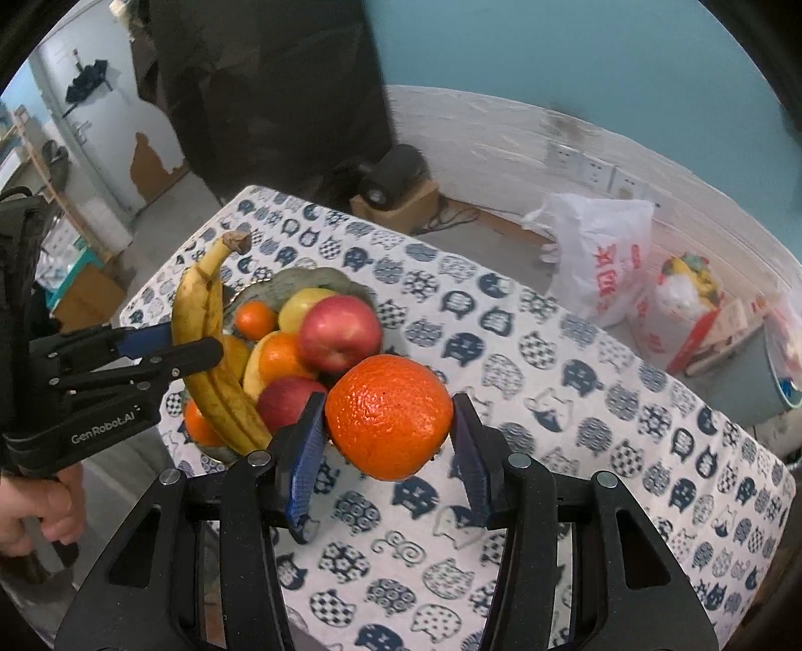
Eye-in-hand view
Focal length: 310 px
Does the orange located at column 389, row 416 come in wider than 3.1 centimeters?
Yes

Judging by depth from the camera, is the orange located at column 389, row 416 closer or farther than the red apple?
Closer

